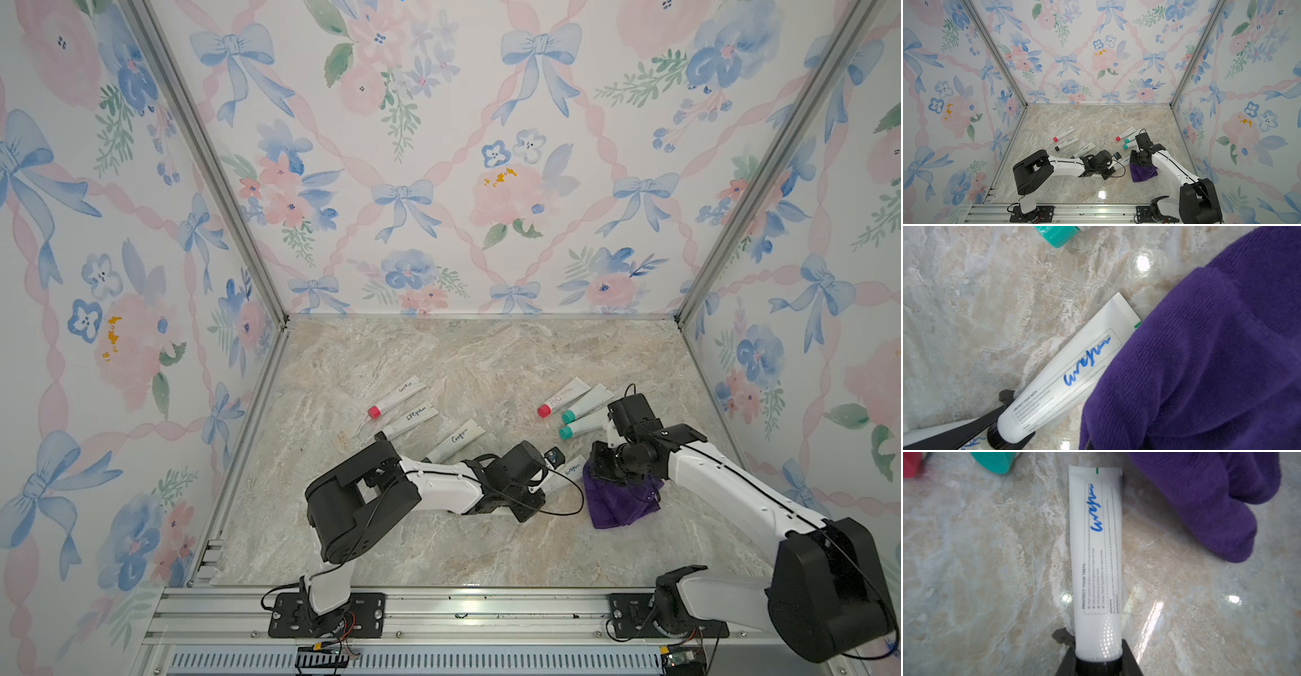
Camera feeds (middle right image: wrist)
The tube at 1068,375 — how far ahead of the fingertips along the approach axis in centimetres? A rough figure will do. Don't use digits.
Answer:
Five centimetres
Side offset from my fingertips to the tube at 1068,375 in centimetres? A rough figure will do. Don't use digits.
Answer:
Left by four centimetres
